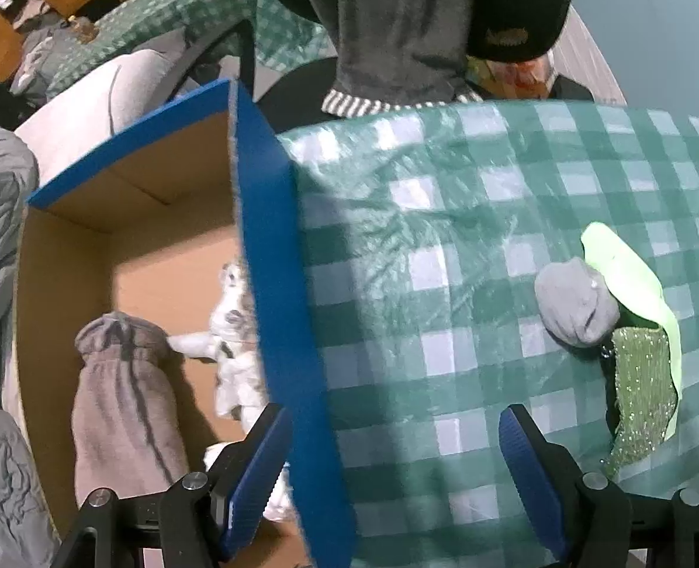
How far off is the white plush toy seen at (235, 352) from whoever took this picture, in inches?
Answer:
Depth: 8.8 inches.
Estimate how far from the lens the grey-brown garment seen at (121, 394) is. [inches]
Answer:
The depth is 8.3 inches.
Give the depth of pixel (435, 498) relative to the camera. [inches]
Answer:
It's roughly 8.6 inches from the lens.
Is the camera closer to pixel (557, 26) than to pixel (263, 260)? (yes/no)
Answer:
No
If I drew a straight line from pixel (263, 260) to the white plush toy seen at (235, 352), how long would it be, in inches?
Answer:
Around 3.1 inches.
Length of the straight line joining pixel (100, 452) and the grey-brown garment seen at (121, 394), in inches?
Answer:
They're about 1.8 inches apart.
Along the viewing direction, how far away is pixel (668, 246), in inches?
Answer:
Its depth is about 8.5 inches.
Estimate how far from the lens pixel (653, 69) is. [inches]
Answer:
Its depth is about 15.7 inches.
